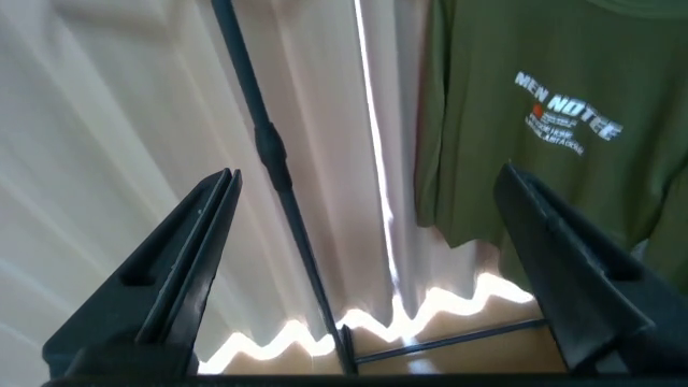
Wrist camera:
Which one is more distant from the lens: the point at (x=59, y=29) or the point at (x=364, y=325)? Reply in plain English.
I'd go with the point at (x=364, y=325).
